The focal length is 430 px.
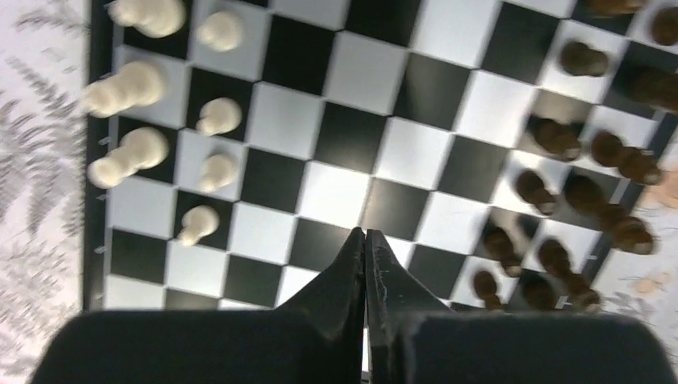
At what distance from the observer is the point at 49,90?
0.227m

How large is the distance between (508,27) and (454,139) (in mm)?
56

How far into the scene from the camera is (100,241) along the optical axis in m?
0.241

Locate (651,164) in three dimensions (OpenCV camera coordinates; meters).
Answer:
(0.130, -0.011, 0.169)

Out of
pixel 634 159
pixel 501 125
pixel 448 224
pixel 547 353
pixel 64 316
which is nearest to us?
pixel 547 353

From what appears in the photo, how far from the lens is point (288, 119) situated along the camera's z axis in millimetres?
208

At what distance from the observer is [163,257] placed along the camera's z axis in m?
0.243

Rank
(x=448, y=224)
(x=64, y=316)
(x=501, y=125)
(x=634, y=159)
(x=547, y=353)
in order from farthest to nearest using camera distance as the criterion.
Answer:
(x=64, y=316), (x=448, y=224), (x=501, y=125), (x=634, y=159), (x=547, y=353)

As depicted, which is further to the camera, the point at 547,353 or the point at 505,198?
the point at 505,198

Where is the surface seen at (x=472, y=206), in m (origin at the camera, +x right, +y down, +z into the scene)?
(0.070, 0.008, 0.222)

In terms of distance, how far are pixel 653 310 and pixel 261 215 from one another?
252 mm

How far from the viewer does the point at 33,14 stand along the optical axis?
0.697 feet

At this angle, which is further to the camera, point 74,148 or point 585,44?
point 74,148

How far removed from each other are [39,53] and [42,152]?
0.052m

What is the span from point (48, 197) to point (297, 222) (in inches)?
5.58

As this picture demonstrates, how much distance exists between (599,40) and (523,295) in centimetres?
14.1

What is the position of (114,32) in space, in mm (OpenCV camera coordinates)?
(-99, -71, 197)

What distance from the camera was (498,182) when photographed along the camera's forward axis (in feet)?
0.707

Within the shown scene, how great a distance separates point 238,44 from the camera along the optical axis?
19.6 centimetres

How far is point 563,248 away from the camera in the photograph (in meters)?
0.223

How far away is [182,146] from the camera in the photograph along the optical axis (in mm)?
217

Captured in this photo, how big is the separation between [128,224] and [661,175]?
0.833ft

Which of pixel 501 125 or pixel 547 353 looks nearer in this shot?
pixel 547 353
